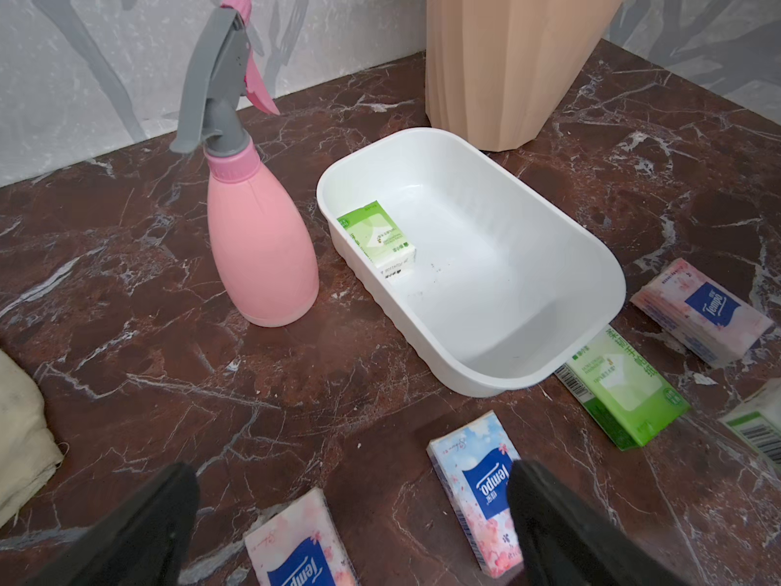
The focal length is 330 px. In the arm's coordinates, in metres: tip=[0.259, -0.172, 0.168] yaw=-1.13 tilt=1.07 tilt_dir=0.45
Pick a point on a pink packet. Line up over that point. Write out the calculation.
Pink packet: pixel (299, 548)
Going straight down, the gripper lands at: (357, 507)
Offset right in the picture ≈ -0.034 m
Offset up in the picture ≈ -0.020 m
Picture right, in the arm's axes = (cos(yaw), sin(yaw)) = (cos(-1.13), sin(-1.13)) = (0.427, -0.904)
Picture up, in the arm's axes = (-sin(yaw), cos(yaw)) = (0.904, 0.427)
Move = offset right * picture right + offset up * picture up = -0.034 * (0.427, -0.904) + (-0.020) * (0.904, 0.427) = (-0.033, 0.022) m
Target = tip + move = (0.259, -0.172) + (-0.033, 0.022) = (0.226, -0.150) m
Distance to move = sqrt((-0.033)^2 + 0.022^2) = 0.040 m
Lined up to begin with (within 0.02 m)? 0.040 >= 0.02, so no
